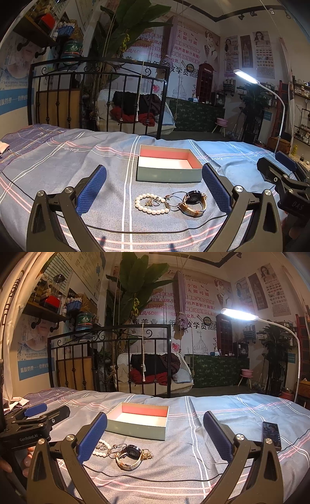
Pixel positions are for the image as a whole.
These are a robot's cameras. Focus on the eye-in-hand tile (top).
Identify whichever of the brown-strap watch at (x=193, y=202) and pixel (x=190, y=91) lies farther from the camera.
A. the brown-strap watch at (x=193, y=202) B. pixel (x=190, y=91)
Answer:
B
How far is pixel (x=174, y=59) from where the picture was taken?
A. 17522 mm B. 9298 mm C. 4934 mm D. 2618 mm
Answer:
D
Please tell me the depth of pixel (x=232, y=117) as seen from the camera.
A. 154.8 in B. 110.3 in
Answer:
B
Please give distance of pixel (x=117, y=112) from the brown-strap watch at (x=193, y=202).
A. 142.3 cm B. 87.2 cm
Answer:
A
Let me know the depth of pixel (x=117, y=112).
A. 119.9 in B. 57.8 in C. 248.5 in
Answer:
B
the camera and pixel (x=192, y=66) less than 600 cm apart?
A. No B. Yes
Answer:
B
